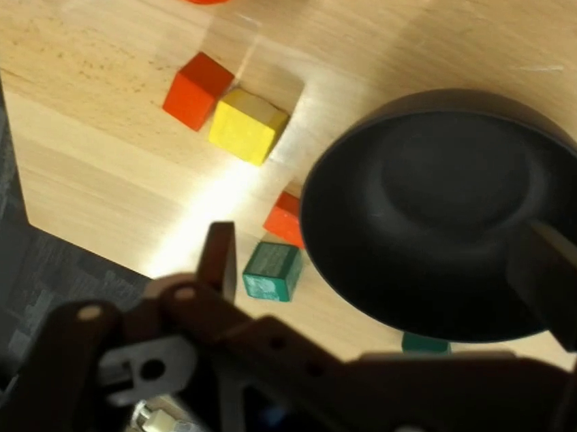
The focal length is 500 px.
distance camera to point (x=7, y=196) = 77.4 inches
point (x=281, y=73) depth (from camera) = 12.6 inches
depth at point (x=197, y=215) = 16.9 inches
